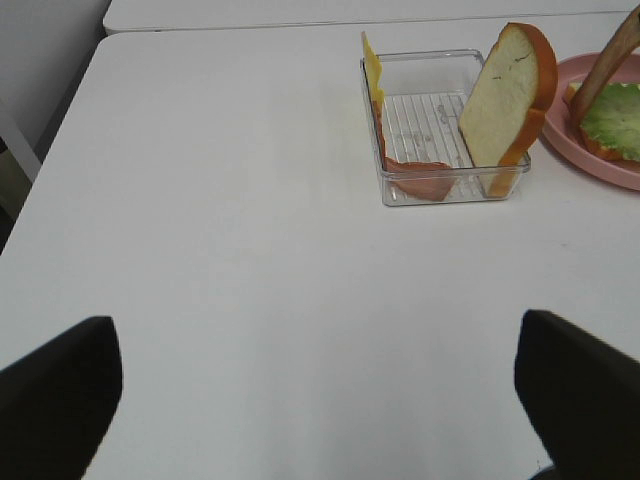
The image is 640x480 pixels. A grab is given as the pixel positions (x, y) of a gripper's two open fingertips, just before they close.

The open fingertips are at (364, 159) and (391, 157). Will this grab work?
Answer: Yes

